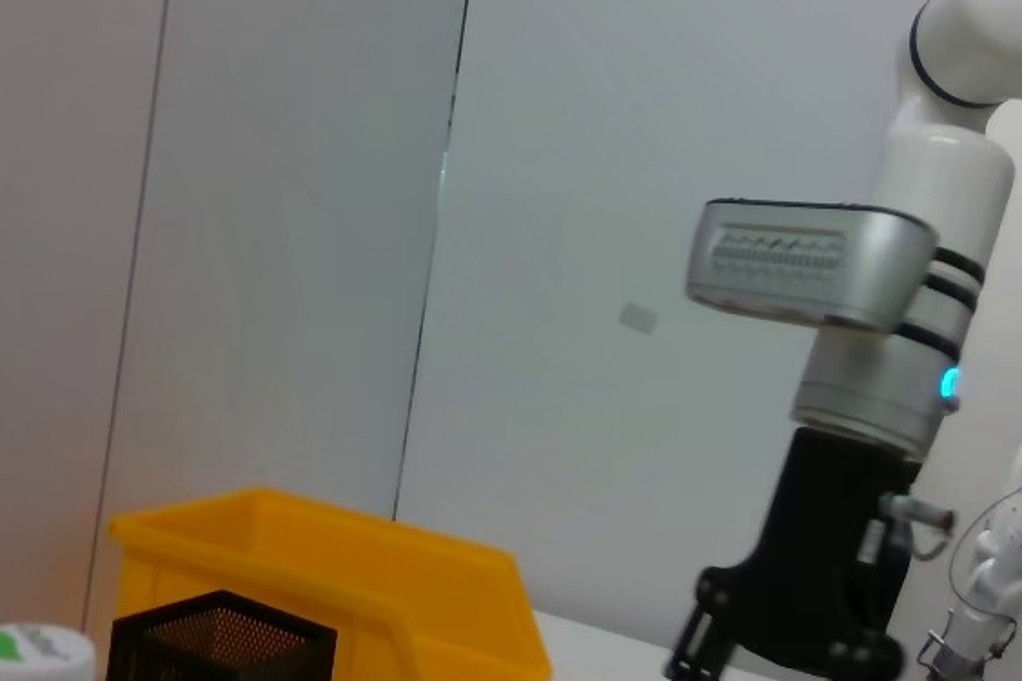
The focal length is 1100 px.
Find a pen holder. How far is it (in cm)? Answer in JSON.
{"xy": [213, 665], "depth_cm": 45.2}
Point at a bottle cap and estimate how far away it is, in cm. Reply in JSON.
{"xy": [26, 665], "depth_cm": 25.8}
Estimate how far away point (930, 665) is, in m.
1.891
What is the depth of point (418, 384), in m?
1.007
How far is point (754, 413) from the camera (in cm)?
91.1
